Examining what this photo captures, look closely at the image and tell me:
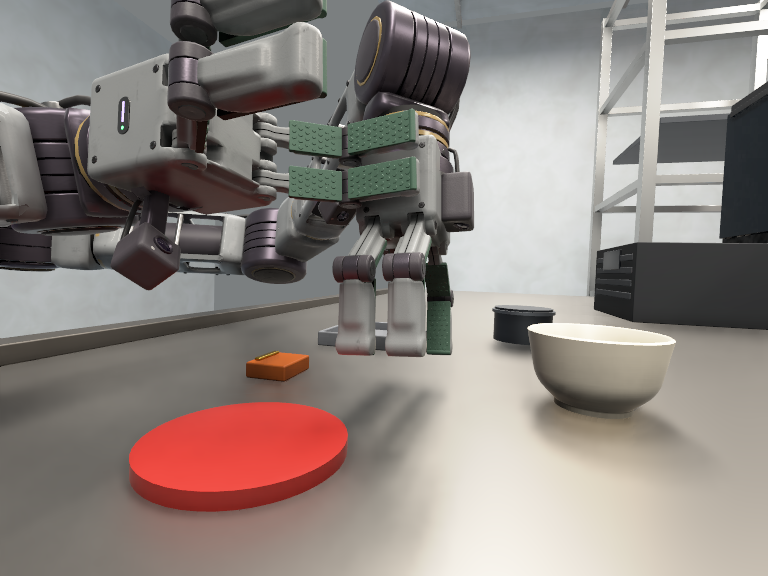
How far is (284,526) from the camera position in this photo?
0.476ft

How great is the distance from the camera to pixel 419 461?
0.199 metres

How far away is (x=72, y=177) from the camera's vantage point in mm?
245

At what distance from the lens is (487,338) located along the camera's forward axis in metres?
0.590

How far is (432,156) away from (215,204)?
0.144 m

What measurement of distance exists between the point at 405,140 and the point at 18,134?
0.722 feet

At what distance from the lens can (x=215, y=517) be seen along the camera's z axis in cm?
14.9

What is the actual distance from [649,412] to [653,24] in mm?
2803

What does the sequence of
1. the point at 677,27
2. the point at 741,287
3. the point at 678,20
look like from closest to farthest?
the point at 741,287 < the point at 678,20 < the point at 677,27

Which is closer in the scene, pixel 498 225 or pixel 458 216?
pixel 458 216

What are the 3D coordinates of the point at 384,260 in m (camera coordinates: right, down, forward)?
(0.000, -0.015, 0.217)

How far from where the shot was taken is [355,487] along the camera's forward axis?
6.81 inches

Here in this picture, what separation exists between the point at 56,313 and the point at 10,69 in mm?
2694

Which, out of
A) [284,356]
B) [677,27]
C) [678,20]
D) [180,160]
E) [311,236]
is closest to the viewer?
[180,160]

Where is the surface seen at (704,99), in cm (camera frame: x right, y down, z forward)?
(397.3, -233.7, 484.4)

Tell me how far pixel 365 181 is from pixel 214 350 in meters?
0.301

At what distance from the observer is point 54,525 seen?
14.2cm

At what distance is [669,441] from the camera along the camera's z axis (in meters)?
0.233

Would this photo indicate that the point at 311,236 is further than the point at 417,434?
Yes

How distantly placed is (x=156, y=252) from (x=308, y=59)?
12.9 centimetres

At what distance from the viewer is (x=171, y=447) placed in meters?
0.187

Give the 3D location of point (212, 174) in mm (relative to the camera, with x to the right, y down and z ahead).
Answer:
(-91, -60, 207)

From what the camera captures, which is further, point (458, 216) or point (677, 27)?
point (677, 27)
